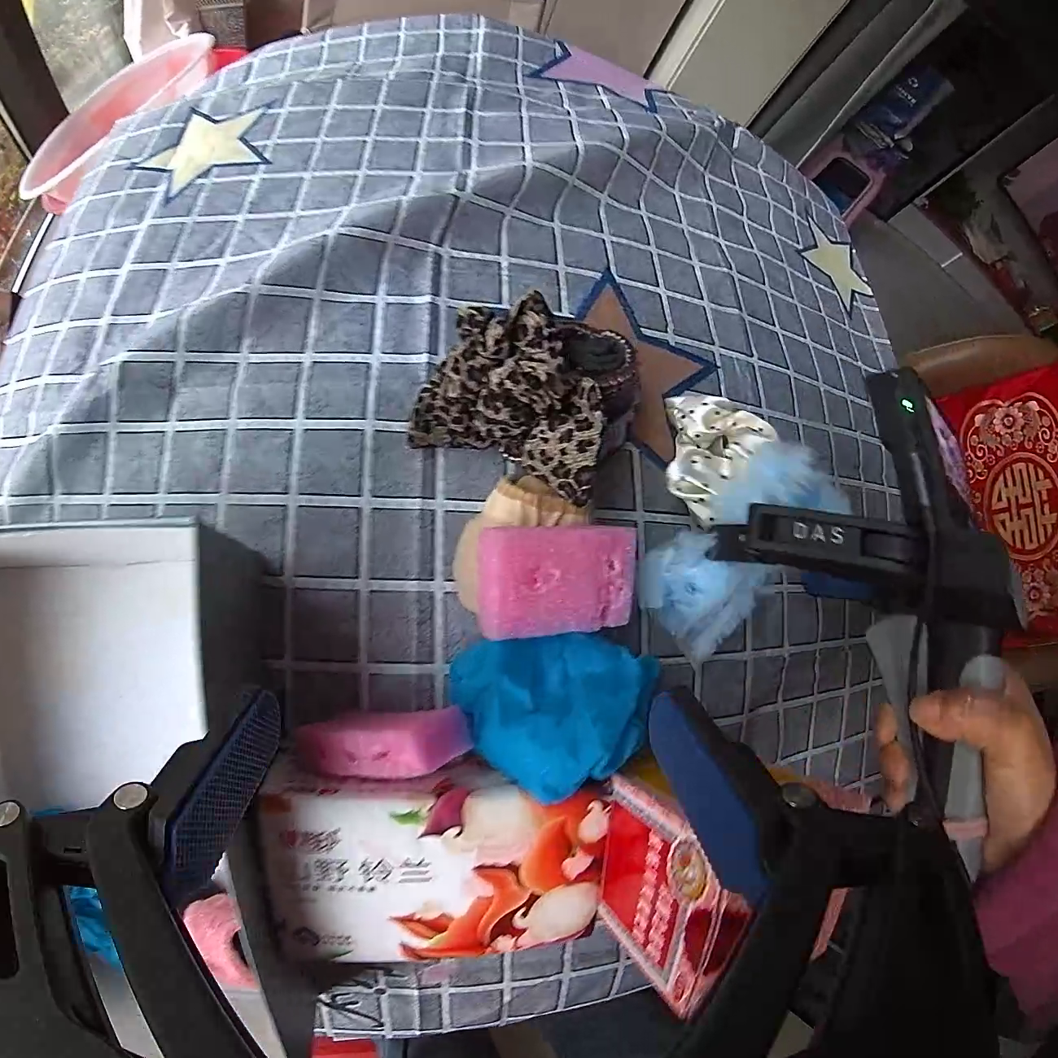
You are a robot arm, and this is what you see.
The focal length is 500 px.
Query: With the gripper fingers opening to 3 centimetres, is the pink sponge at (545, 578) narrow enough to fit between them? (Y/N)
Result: N
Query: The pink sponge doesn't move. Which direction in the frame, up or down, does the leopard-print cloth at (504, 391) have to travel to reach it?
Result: down
